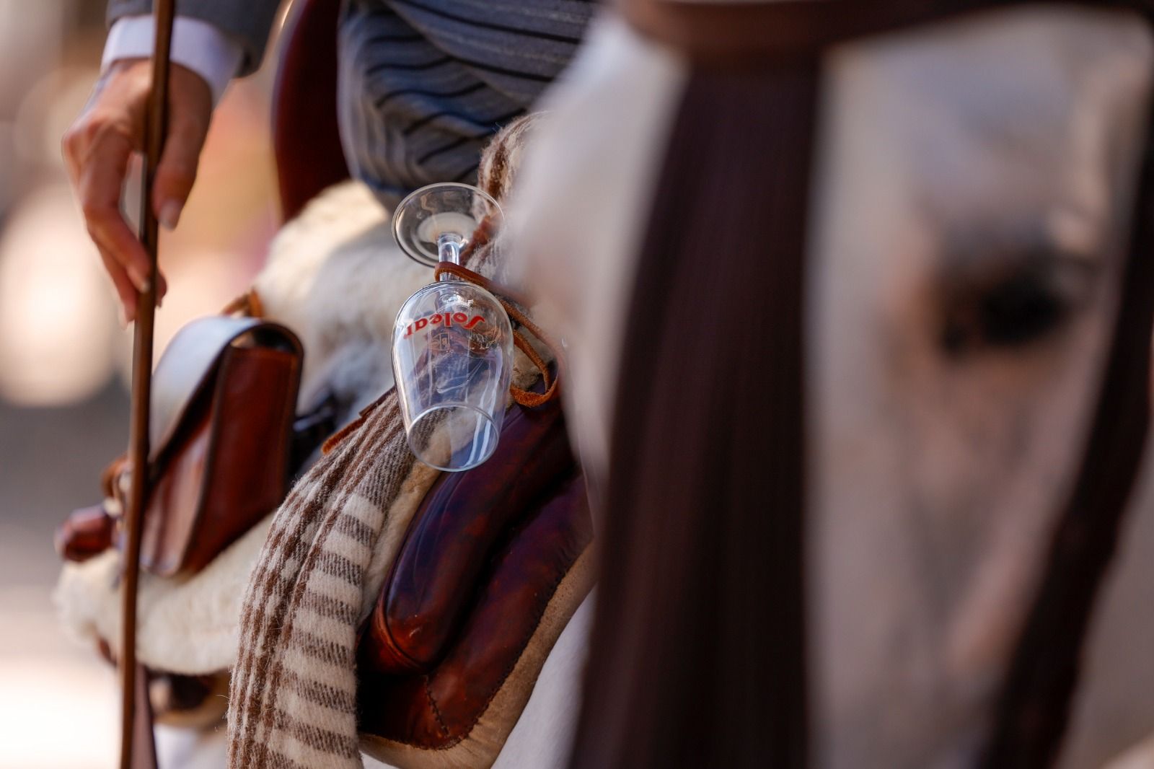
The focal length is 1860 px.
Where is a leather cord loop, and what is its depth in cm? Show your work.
Location: (516, 335)
Edge pixels: (450, 262), (555, 396)
Size in the image = sqrt((555 - 450)**2 + (396 - 262)**2) = 170 px
Physical size ~ 9.0 cm
Depth = focal length * physical size / size in the image = 1860 * 9.0 / 170 = 98.5 cm
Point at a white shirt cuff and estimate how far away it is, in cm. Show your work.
Location: (185, 47)
Edge pixels: (109, 32), (241, 60)
Size in the image = sqrt((241 - 109)**2 + (60 - 32)**2) = 135 px
Physical size ~ 9.5 cm
Depth = focal length * physical size / size in the image = 1860 * 9.5 / 135 = 130.9 cm
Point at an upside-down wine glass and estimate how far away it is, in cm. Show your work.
Location: (450, 335)
Edge pixels: (441, 185), (457, 469)
Size in the image = sqrt((457 - 441)**2 + (469 - 185)**2) = 284 px
Physical size ~ 14.2 cm
Depth = focal length * physical size / size in the image = 1860 * 14.2 / 284 = 93.0 cm
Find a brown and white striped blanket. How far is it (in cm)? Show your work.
Location: (326, 590)
Edge pixels: (257, 765), (487, 248)
Size in the image = sqrt((487 - 257)**2 + (765 - 248)**2) = 566 px
Physical size ~ 29.6 cm
Depth = focal length * physical size / size in the image = 1860 * 29.6 / 566 = 97.3 cm
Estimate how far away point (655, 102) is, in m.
0.68
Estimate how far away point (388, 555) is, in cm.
98.0
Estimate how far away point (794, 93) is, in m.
0.66
